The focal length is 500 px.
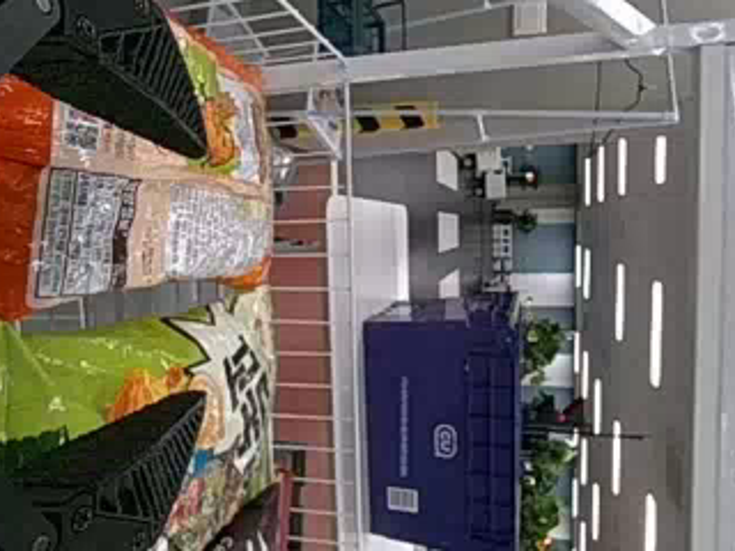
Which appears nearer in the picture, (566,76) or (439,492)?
(439,492)

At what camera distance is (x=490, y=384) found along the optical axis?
0.996 m

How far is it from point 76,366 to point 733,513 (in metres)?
0.404

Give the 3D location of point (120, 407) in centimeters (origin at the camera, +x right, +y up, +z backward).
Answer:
(-11.4, -6.1, -23.7)

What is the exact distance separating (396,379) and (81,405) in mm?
896

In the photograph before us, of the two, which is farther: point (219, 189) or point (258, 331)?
point (258, 331)

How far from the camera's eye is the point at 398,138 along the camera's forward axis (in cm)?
208.7

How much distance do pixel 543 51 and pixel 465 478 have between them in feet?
3.027

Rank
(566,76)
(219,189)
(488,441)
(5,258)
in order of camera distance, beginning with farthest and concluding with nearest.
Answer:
(566,76), (488,441), (219,189), (5,258)

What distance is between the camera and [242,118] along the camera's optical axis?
0.319 m

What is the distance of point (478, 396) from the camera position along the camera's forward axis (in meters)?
1.007

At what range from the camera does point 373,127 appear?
2002 mm

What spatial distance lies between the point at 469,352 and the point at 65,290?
0.877 metres

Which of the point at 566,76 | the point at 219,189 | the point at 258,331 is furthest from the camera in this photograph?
the point at 566,76

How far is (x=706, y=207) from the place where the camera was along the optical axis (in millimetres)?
315

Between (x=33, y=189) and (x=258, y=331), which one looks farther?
(x=258, y=331)

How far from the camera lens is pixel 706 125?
0.310 meters

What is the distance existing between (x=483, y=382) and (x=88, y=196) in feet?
2.949

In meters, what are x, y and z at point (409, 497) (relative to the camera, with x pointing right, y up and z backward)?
(0.096, -0.490, -1.095)

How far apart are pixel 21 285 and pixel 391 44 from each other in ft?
6.611

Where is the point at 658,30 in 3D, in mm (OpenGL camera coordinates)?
(190, 160, -310)

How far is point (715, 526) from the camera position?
0.322m

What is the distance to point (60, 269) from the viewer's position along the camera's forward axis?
0.682ft
